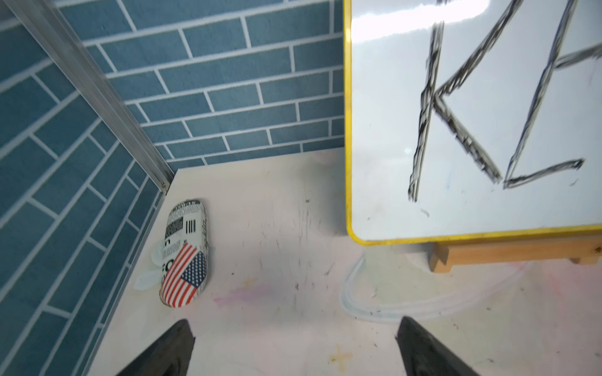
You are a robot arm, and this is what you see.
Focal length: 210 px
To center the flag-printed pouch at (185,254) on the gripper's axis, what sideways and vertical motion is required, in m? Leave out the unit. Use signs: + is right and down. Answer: (-0.142, 0.095)
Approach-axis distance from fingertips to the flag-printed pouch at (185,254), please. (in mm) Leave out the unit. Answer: 155
